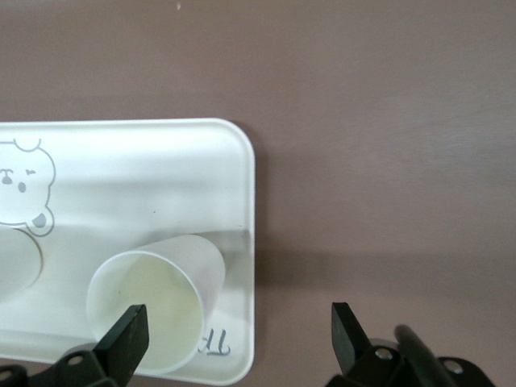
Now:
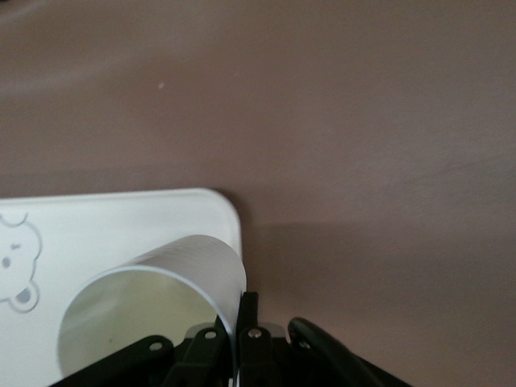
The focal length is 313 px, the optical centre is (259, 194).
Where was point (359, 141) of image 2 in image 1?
[388, 74]
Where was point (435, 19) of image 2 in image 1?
out of view
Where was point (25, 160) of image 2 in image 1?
[37, 83]
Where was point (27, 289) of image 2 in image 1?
[42, 214]
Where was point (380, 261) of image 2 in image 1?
[399, 202]
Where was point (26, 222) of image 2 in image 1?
[39, 148]
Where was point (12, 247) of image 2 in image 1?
[27, 172]
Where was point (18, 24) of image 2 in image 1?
out of view
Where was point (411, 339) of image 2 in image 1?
[422, 281]
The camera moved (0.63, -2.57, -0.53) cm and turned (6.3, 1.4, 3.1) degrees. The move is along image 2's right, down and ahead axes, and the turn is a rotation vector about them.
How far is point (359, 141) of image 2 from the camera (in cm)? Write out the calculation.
Same point in image 1: (388, 74)
Lens distortion: small
Corrected for the turn = (388, 74) rotated by (-6.3, -1.4, -3.1) degrees = (369, 107)
Shift in y = 107 - 141 = -34 px
Pixels from centre = 107 - 194 = -87 px
Depth = (focal length * move down - pixels from centre * move ahead) / shift = (313 * (-2.57) - (-87) * (-0.53)) / (-34) = (-804.41 - 46.11) / (-34) = -850.52 / (-34) = 25.0 cm
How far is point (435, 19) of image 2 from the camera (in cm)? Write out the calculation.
Same point in image 1: out of view, so can't triangulate
Estimated depth ~ 23.5 cm
